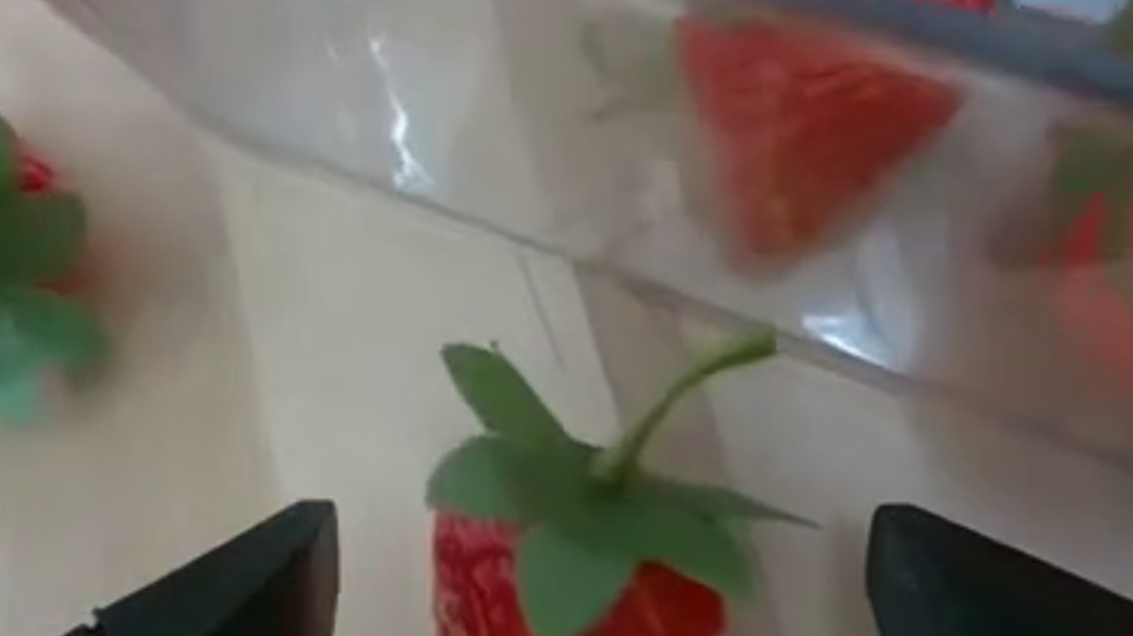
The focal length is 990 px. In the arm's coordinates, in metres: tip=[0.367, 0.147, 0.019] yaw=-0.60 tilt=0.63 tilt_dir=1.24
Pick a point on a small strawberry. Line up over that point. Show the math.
Small strawberry: at (586, 549)
Going straight down, the gripper lands at: (608, 544)
Offset right in the picture ≈ -0.001 m
Offset up in the picture ≈ -0.003 m
Picture right, in the arm's axes = (cos(yaw), sin(yaw)) = (cos(-0.60), sin(-0.60)) = (0.825, -0.565)
Picture up, in the arm's axes = (-sin(yaw), cos(yaw)) = (0.565, 0.825)
Move = offset right × picture right + offset up × picture up = -0.001 × (0.825, -0.565) + (-0.003) × (0.565, 0.825) = (-0.003, -0.002) m
New position = tip + move = (0.367, 0.147) + (-0.003, -0.002) = (0.364, 0.145) m
Length of the move = √((-0.003)² + (-0.002)²) = 0.004 m
Lined up already (within 0.02 m)? 0.004 < 0.02, so yes
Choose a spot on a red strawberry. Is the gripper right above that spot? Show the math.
Red strawberry: at (817, 114)
Going straight down, the gripper lands at: (608, 544)
Offset right in the picture ≈ 0.024 m
Offset up in the picture ≈ 0.046 m
Picture right, in the arm's axes = (cos(yaw), sin(yaw)) = (cos(-0.60), sin(-0.60)) = (0.825, -0.565)
Picture up, in the arm's axes = (-sin(yaw), cos(yaw)) = (0.565, 0.825)
Move = offset right × picture right + offset up × picture up = 0.024 × (0.825, -0.565) + 0.046 × (0.565, 0.825) = (0.046, 0.024) m
New position = tip + move = (0.367, 0.147) + (0.046, 0.024) = (0.413, 0.171) m
Length of the move = √(0.046² + 0.024²) = 0.052 m
Lined up (within 0.02 m)? 0.052 ≥ 0.02, so no
